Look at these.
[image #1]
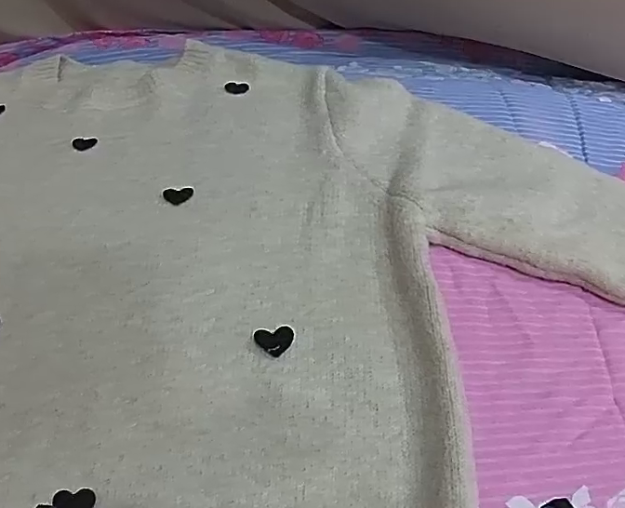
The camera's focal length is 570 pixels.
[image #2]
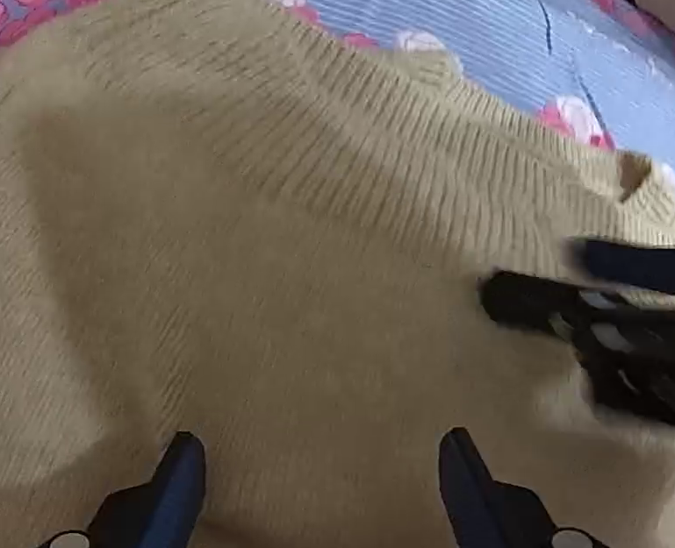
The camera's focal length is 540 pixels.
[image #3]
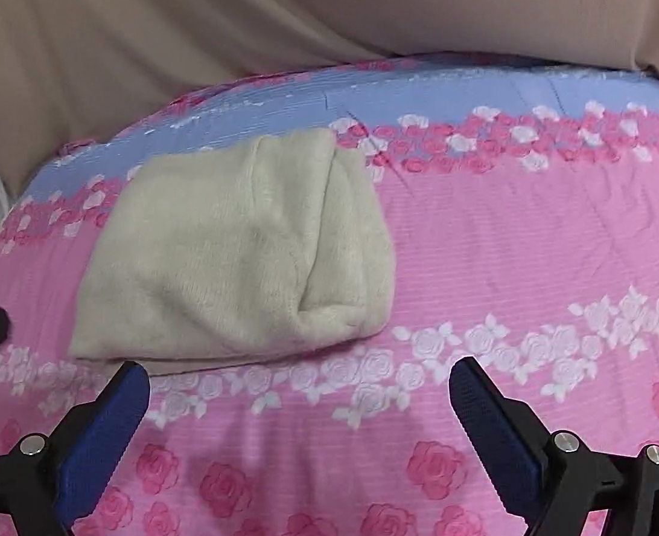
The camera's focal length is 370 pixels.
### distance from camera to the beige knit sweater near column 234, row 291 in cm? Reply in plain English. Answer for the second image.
The beige knit sweater near column 234, row 291 has a depth from the camera of 15.8 cm.

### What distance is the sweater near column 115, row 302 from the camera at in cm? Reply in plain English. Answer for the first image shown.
The distance between the lens and the sweater near column 115, row 302 is 31.2 cm.

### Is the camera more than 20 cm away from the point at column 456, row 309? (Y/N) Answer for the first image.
Y

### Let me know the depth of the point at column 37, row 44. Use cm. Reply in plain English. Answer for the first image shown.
Judging by eye, the point at column 37, row 44 is 61.9 cm from the camera.

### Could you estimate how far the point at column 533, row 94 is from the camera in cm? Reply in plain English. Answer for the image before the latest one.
Measured from the camera, the point at column 533, row 94 is 29.5 cm away.

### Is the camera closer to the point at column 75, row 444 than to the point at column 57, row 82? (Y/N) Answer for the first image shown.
Y

